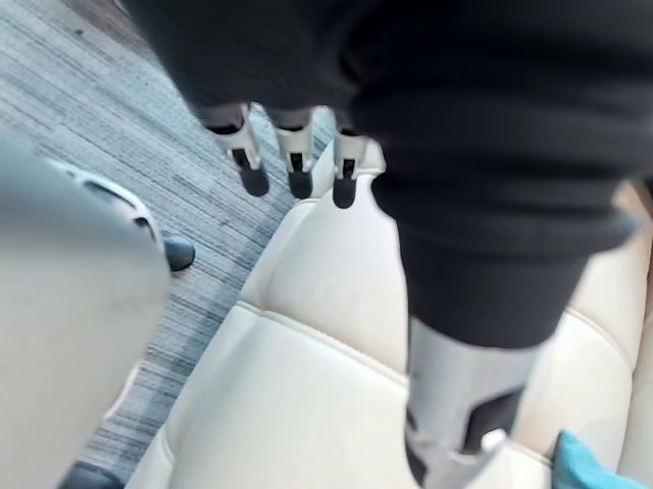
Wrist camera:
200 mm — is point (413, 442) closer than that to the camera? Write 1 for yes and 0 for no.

1

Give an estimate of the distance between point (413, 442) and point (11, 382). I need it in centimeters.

13.7 cm

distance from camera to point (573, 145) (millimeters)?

43 mm

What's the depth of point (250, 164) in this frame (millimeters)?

145 mm

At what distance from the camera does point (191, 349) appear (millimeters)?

538 mm

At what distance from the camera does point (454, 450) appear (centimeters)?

7.1 cm

